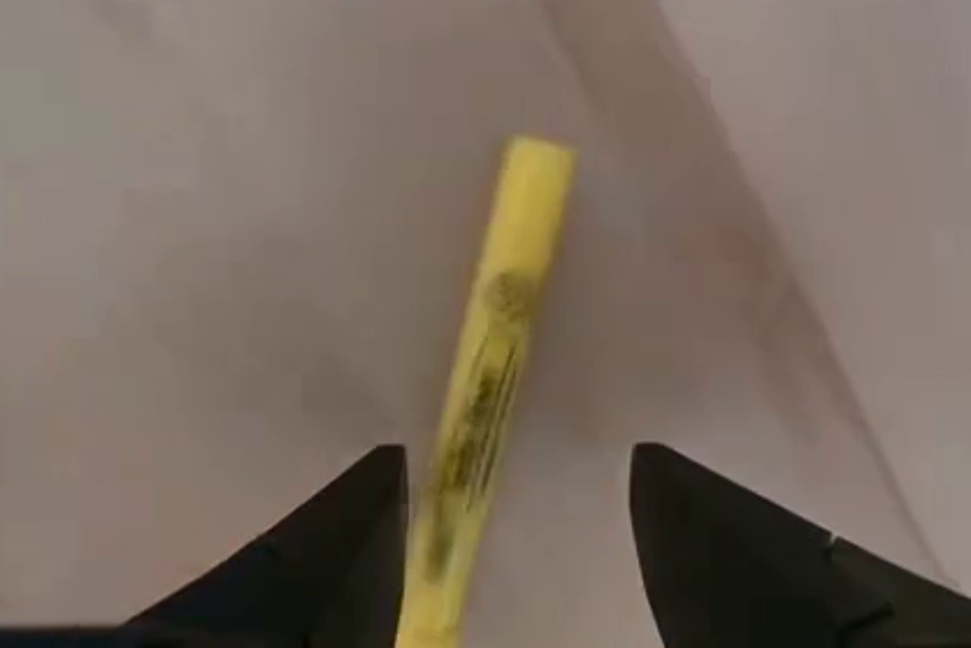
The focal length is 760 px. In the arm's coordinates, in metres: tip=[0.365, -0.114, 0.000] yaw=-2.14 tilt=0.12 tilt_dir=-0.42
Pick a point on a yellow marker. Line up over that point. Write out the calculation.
Yellow marker: at (454, 507)
Going straight down, the gripper lands at: (522, 460)
Offset right in the image ≈ -0.011 m
Offset up in the image ≈ -0.007 m
Image right, in the arm's axes = (cos(yaw), sin(yaw)) = (cos(-2.14), sin(-2.14)) = (-0.539, -0.842)
Image up, in the arm's axes = (-sin(yaw), cos(yaw)) = (0.842, -0.539)
Move = offset right * image right + offset up * image up = -0.011 * (-0.539, -0.842) + (-0.007) * (0.842, -0.539) = (0.000, 0.013) m
Target = tip + move = (0.365, -0.114) + (0.000, 0.013) = (0.365, -0.101) m
Length of the move = sqrt(0.000^2 + 0.013^2) = 0.013 m
Lined up already (within 0.02 m)? 0.013 < 0.02, so yes
